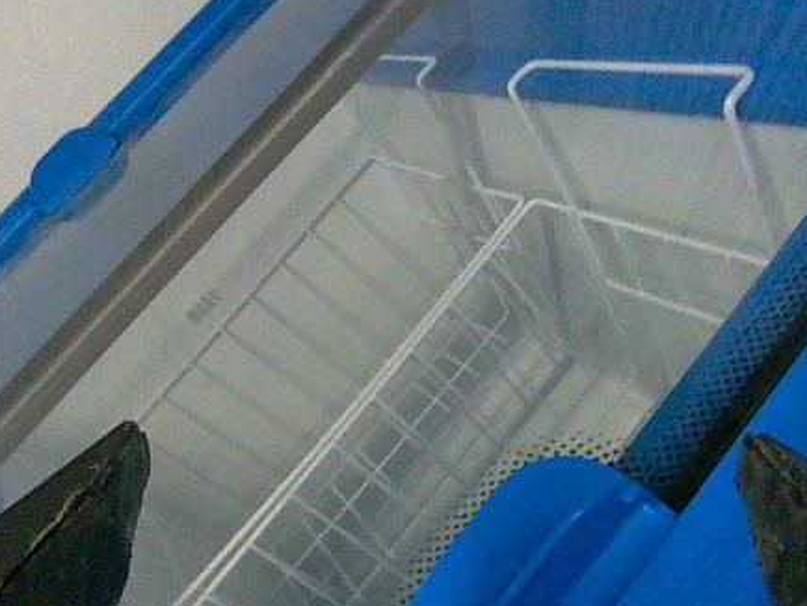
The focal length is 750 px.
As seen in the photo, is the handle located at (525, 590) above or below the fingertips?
The handle located at (525, 590) appears below the fingertips in the photo.
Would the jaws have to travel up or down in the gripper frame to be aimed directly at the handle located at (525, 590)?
Move the gripper down.
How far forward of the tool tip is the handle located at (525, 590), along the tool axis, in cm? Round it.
About 3 centimeters along the axis.
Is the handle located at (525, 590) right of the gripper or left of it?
Right, as far as I can tell.
